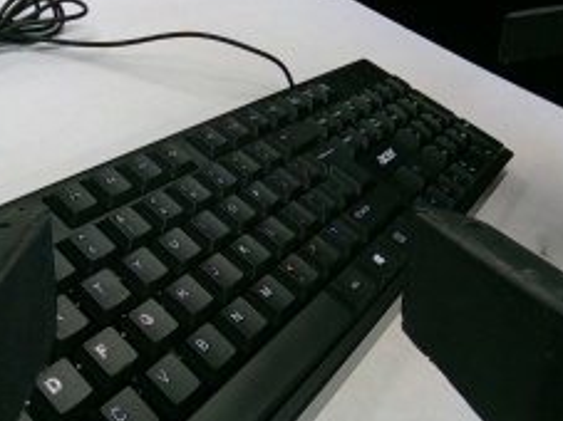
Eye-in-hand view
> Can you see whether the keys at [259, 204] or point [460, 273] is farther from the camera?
The farther one is the keys at [259, 204].
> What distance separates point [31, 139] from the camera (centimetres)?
25.0 centimeters.
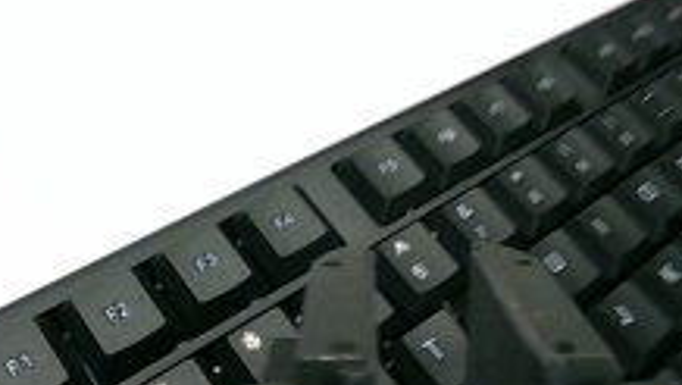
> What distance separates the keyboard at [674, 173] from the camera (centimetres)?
17.4 centimeters.
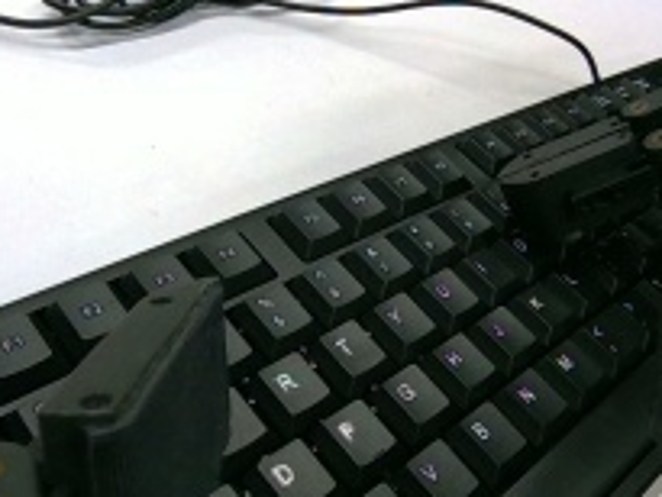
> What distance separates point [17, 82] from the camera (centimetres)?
25.7 centimeters.
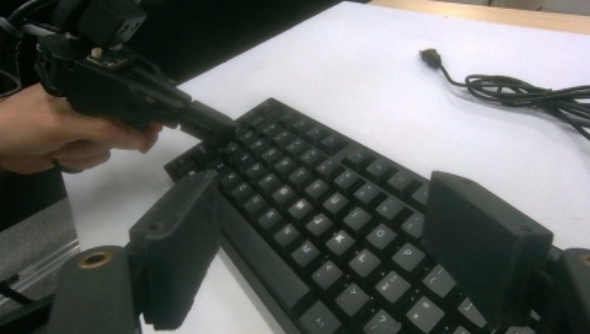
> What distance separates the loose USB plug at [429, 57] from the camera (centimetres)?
34.3 centimeters.
